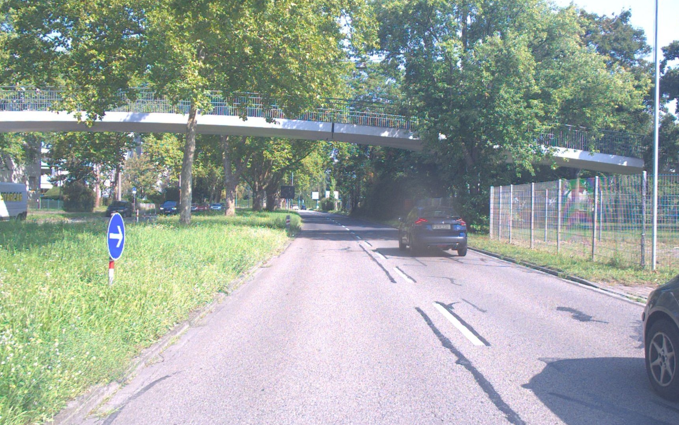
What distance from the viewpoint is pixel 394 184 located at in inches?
2162

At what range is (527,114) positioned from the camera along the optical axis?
25.6 metres

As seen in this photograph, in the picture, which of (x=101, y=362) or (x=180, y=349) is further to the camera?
(x=180, y=349)

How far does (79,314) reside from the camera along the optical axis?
6.48 meters

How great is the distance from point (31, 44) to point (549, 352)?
19854 mm

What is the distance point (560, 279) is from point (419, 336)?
275 inches

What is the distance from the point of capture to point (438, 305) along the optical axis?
10008 millimetres

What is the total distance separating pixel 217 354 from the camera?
679cm

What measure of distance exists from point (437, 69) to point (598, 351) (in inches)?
865

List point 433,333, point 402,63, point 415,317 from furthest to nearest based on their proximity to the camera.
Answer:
1. point 402,63
2. point 415,317
3. point 433,333

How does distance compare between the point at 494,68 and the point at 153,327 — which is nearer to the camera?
the point at 153,327

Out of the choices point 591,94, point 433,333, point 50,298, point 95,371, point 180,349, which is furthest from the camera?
point 591,94

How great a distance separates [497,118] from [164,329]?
22.0 metres

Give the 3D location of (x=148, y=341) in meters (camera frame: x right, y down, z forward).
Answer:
(-1.98, 1.28, 6.69)

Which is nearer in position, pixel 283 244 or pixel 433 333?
pixel 433 333

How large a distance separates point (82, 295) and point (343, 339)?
3067 mm

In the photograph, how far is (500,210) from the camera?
25086 mm

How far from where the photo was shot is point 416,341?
7437mm

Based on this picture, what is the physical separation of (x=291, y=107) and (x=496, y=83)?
9245mm

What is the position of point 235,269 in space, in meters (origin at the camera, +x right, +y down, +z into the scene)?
(-2.12, 1.11, 13.09)

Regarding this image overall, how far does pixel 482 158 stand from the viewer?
28.9m

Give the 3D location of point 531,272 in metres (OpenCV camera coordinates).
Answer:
(4.53, 1.35, 14.98)

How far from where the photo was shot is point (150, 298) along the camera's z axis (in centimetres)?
817
